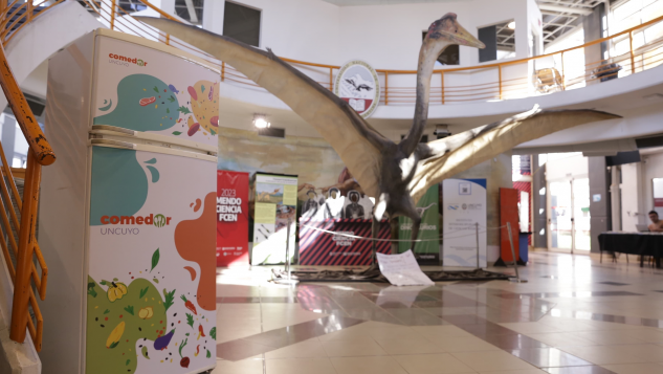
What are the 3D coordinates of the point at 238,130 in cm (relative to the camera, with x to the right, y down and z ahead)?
(-216, -131, 982)

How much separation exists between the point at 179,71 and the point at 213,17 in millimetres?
7965

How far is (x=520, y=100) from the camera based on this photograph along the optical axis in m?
8.85

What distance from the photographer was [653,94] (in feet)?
25.2

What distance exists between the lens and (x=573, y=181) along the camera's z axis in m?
15.5

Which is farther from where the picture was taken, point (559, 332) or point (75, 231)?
point (559, 332)

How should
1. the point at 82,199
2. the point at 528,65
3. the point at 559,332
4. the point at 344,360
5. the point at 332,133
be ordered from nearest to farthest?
the point at 82,199 → the point at 344,360 → the point at 559,332 → the point at 332,133 → the point at 528,65

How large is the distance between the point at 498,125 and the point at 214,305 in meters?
5.46

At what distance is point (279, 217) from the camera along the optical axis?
953cm

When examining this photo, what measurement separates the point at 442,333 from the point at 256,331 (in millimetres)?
1511

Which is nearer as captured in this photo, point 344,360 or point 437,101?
point 344,360

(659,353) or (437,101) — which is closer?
(659,353)

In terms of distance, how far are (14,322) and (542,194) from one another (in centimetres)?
1812

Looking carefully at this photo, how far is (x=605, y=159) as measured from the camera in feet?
43.8

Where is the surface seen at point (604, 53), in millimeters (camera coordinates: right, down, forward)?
(7841, -3814, 12161)

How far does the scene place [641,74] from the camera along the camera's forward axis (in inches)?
288

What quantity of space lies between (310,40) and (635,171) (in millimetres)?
10240

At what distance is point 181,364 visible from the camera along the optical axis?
2095 millimetres

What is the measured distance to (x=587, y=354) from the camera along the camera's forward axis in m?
2.89

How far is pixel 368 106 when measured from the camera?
9593mm

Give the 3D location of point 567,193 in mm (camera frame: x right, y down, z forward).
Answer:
(8825, 236, 15879)

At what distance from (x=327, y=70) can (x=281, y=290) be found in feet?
21.1

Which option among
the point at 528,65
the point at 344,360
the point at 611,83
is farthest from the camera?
the point at 528,65
